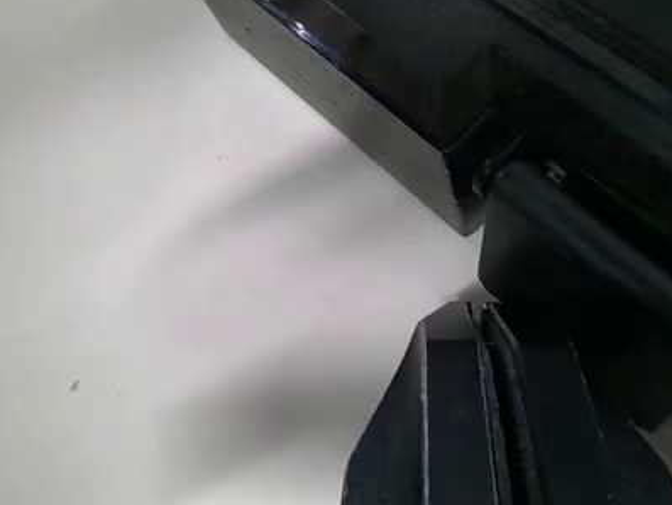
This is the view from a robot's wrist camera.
The surface at (181, 383) is at a depth of 0.117 meters.
Comparing the surface at (583, 136) with the surface at (109, 377), the object at greater depth is the surface at (109, 377).
With the surface at (424, 95) set to zero depth, the surface at (413, 246) sits at 0.037 meters.
Seen from the camera, the surface at (655, 155) lies at a depth of 0.063 meters.
Seen from the camera, the surface at (550, 29) lies at a depth of 0.071 meters.
Measured in 3D, the distance from the surface at (109, 377) to the surface at (413, 246) is 0.059 meters.
